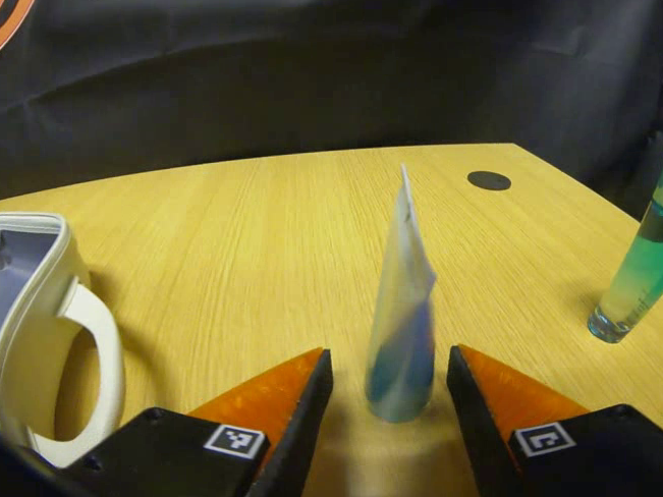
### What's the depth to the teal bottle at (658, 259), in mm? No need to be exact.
99 millimeters

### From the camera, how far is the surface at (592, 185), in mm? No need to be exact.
490 millimeters

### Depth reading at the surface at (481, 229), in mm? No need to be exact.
256 millimeters

